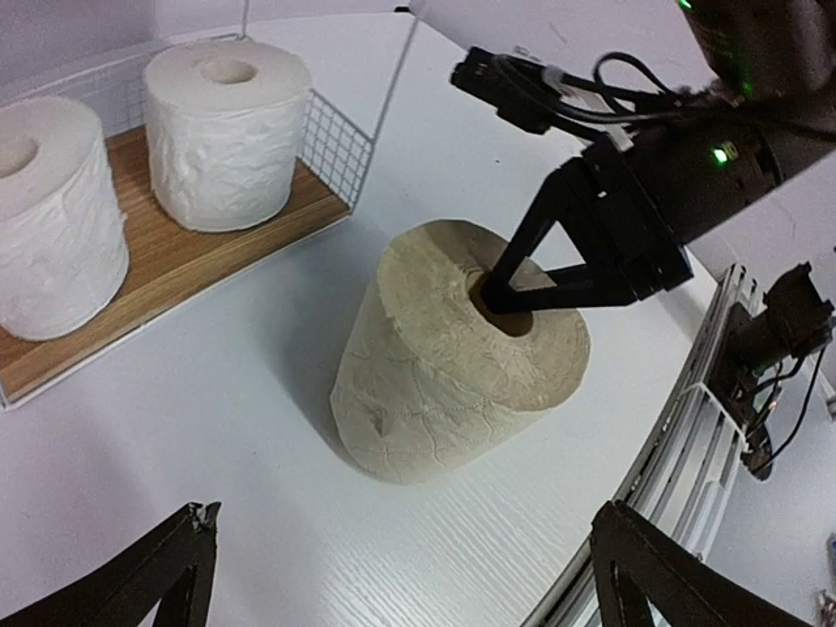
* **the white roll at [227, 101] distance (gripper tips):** 24 centimetres
